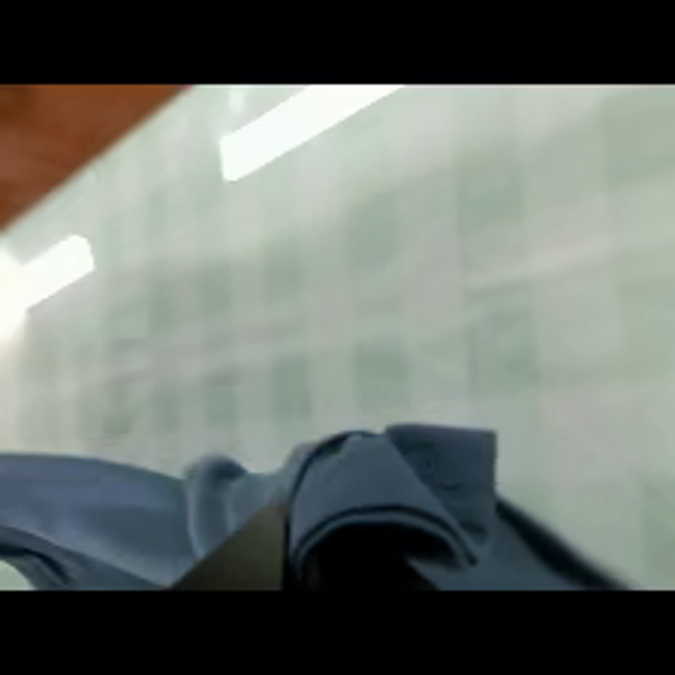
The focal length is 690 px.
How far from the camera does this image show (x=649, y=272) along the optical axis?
0.293 metres

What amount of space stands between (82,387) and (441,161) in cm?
43.8

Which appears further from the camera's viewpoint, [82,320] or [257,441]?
[82,320]

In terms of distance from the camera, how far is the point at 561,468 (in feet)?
1.035

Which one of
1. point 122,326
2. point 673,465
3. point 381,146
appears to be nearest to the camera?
point 673,465

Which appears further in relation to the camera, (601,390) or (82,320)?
(82,320)

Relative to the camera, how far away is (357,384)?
1.345ft

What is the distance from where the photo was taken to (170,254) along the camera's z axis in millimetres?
569

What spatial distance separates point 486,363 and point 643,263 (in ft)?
0.273

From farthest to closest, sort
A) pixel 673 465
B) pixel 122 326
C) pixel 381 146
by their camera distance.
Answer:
pixel 122 326 > pixel 381 146 > pixel 673 465

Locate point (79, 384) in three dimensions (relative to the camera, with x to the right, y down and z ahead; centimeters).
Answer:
(-21.1, 0.9, 68.4)

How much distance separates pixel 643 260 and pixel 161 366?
0.384 metres

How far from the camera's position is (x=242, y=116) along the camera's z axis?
19.90 inches

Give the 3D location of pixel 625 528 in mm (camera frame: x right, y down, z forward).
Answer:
(141, 65, 293)

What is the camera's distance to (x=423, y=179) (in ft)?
1.258

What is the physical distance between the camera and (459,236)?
36.4 centimetres

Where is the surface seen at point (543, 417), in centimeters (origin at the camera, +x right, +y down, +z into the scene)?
(11.7, 2.0, 32.3)

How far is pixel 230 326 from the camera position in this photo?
0.507m

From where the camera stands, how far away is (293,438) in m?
0.451

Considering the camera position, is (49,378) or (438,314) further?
(49,378)

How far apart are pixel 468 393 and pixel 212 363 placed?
0.748 ft

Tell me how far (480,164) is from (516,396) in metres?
0.123
